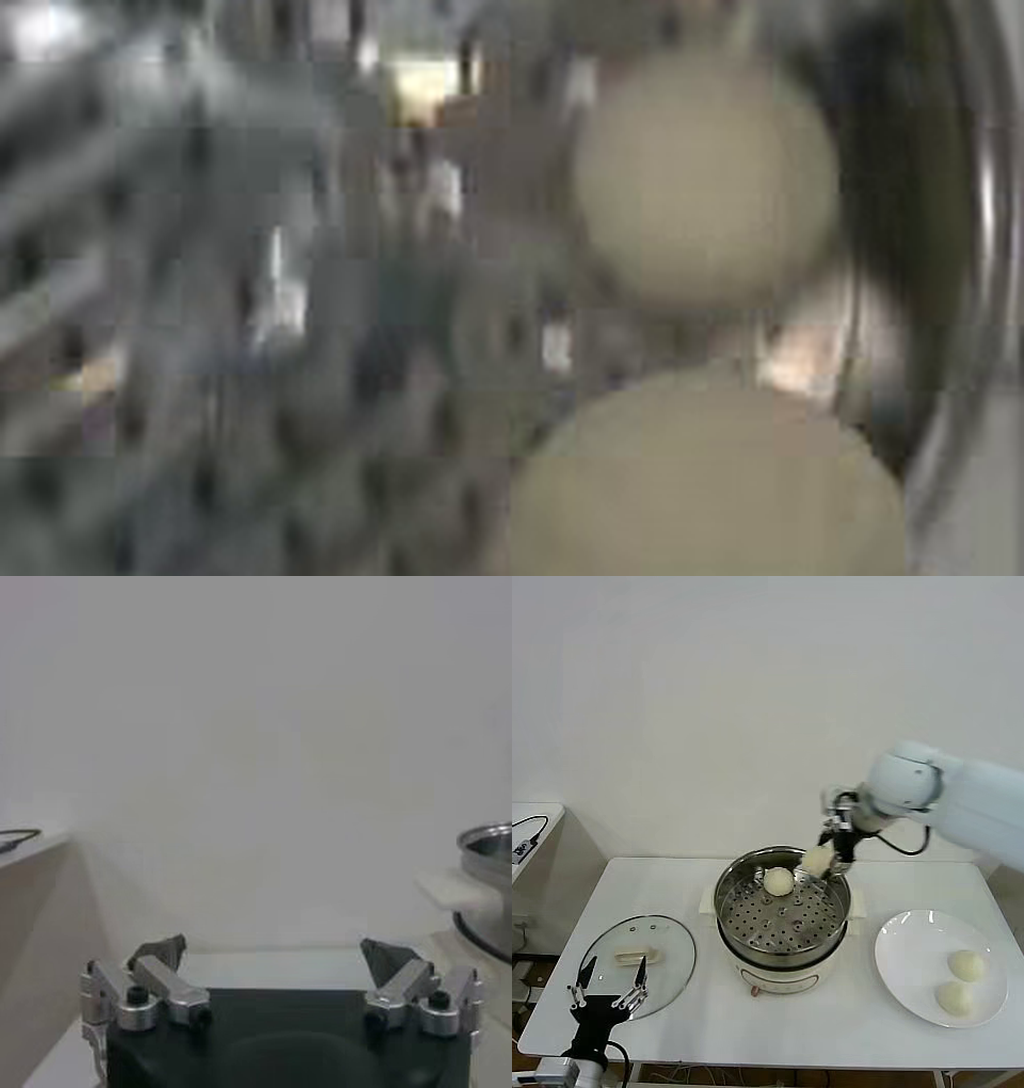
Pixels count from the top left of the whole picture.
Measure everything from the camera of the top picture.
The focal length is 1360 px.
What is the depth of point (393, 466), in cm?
35.4
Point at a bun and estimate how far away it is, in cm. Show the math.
Location: (708, 178)
Endpoints: (579, 216), (828, 141)
Size in pixels = √((828 − 579)² + (216 − 141)²) = 260 px
Actual size ≈ 7.0 cm
Depth = focal length × actual size / size in pixels = 1360 × 7.0 / 260 = 36.6 cm
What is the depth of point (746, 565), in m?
0.22
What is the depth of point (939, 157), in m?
0.36
